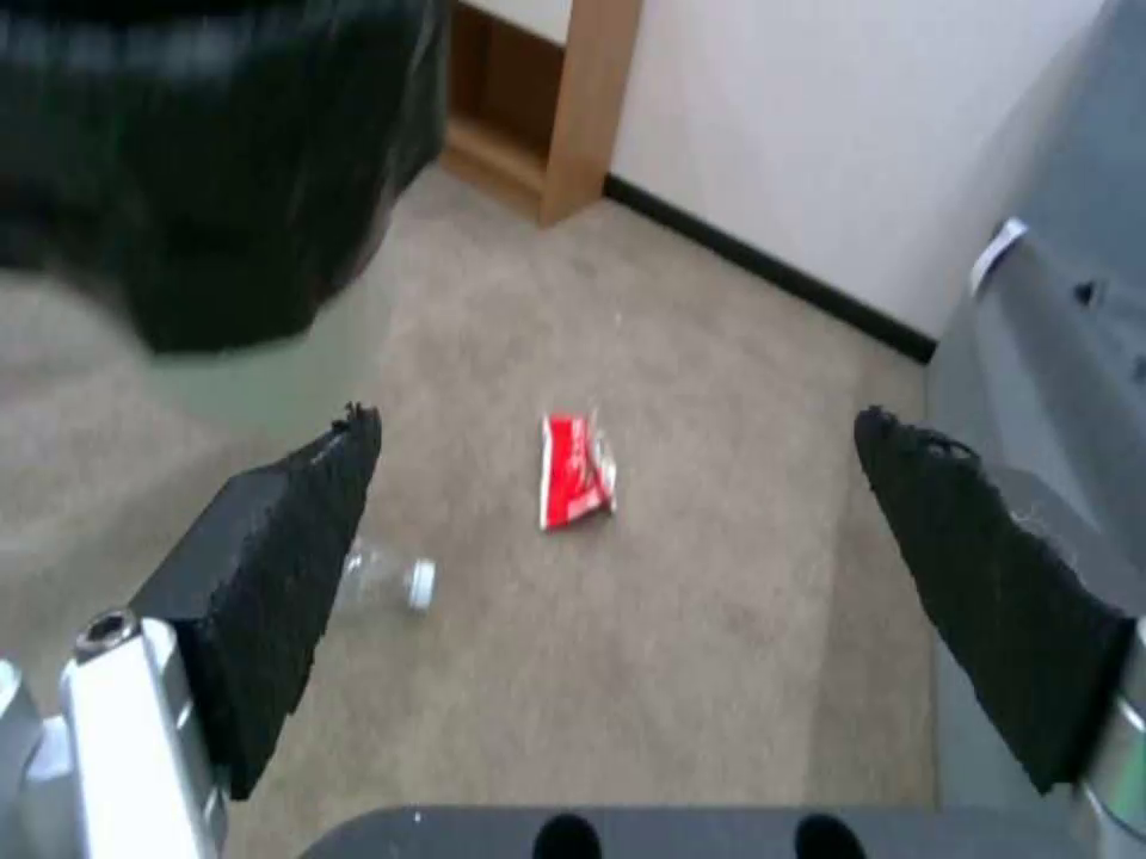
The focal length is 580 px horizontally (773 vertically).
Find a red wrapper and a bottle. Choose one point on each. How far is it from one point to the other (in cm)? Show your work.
Red wrapper: at (579, 467), depth ≈ 71.1 cm
Bottle: at (376, 574), depth ≈ 54.4 cm
Gap in the image plane ≈ 20.3 cm
Depth gap = 71.1 − 54.4 = 16.7 cm
Distance = √(gap in the image plane² + depth gap²) = √(20.3² + 16.7²) = 26.3 cm
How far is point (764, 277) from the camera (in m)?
1.41
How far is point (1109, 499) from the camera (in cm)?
42.0
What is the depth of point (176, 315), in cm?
31.4
